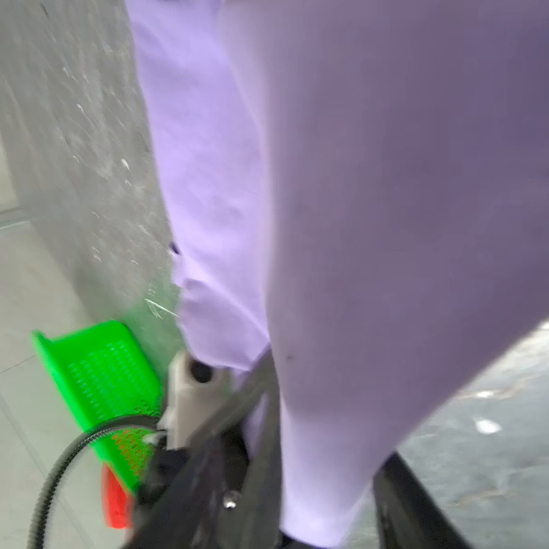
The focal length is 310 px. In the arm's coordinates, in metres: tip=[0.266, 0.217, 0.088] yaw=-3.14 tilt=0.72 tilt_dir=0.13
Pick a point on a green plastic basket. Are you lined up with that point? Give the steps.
Green plastic basket: pixel (95, 363)
Where the gripper would land, going straight down: (400, 321)
Error right in the image ≈ -0.355 m
Error up in the image ≈ -0.215 m
Image right, in the arm's axes = (cos(yaw), sin(yaw)) = (cos(-3.14), sin(-3.14)) = (-1.000, -0.002)
Image up, in the arm's axes = (-sin(yaw), cos(yaw)) = (0.002, -1.000)
Move = error right · image right + error up · image up = -0.355 · (-1.000, -0.002) + (-0.215) · (0.002, -1.000) = (0.355, 0.216) m
New position = tip + move = (0.266, 0.217) + (0.355, 0.216) = (0.621, 0.433) m
Distance to move = √(0.355² + 0.216²) = 0.416 m
Lined up (within 0.02 m)? 0.416 ≥ 0.02, so no
